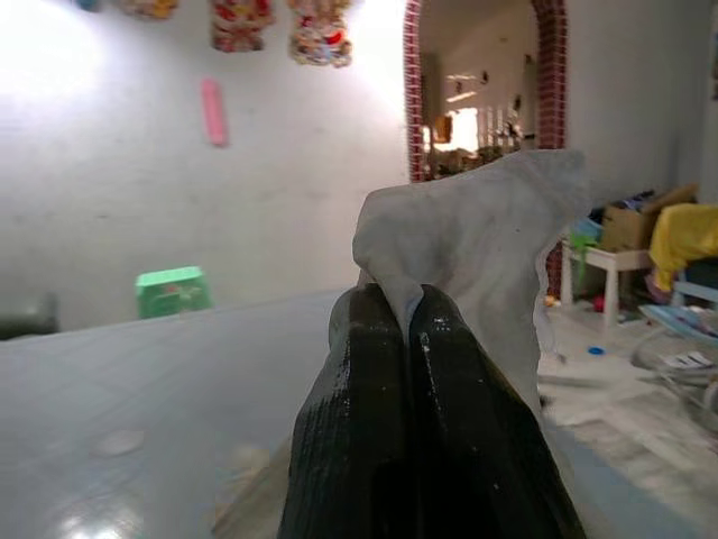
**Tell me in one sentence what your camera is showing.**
My black gripper is pinching a thin, whitish-grey piece of cloth-like material over a shiny tabletop, with a room and an arched opening behind it.

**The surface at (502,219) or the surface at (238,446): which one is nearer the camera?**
surface at (502,219)

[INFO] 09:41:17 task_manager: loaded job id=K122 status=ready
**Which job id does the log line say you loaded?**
The log line says the loaded job id is K122.

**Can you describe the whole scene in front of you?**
My dark gripper fingers are closed on a limp, pale grey sheet above a smooth, reflective surface. Behind it is a pale wall with colourful decorations near the top, a green plastic stool and an arched opening with a brick-patterned border. On the right, a small white table holds a cardboard box and other clutter, with something yellow draped nearby.

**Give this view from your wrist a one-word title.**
Gripping

